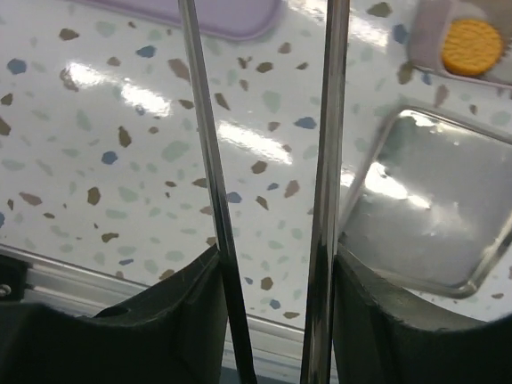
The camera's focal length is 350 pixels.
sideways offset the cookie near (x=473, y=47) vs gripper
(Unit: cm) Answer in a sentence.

Taken left-right from the claw, the cookie near (x=473, y=47) is located 14.9 cm to the right.

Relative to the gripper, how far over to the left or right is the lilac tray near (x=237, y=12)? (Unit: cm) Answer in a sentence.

In the left-right direction, the lilac tray near (x=237, y=12) is displaced from the claw by 3.4 cm to the left.

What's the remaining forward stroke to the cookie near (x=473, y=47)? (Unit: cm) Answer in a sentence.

In the pointing direction, the distance still to close between the jaws and the cookie near (x=473, y=47) is 18.3 cm.

